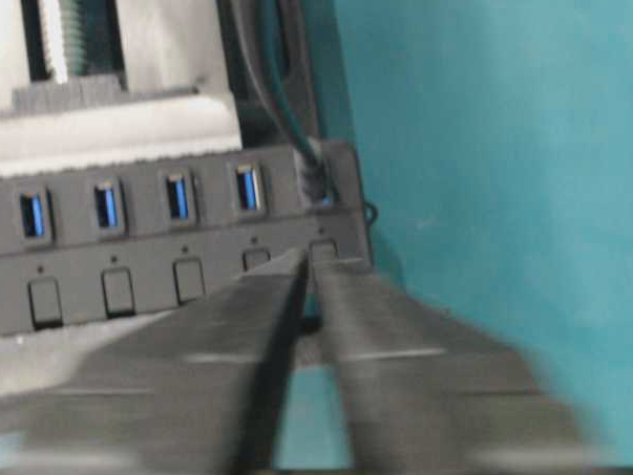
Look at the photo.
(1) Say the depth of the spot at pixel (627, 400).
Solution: Roughly 27.1 cm from the viewpoint.
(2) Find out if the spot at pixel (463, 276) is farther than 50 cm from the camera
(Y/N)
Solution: N.
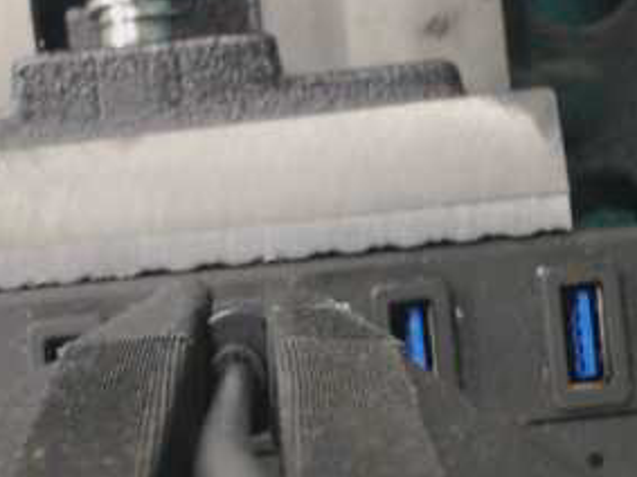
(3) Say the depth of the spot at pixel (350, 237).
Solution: Roughly 17.3 cm from the viewpoint.
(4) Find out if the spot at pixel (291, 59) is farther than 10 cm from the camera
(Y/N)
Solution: Y.
